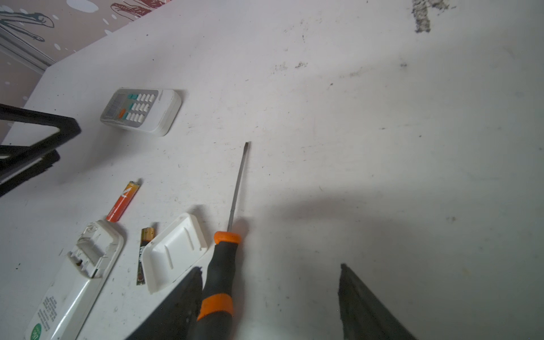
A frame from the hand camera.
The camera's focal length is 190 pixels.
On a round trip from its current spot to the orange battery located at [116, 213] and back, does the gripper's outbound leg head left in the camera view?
yes
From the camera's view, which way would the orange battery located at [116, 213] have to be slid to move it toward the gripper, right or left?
right
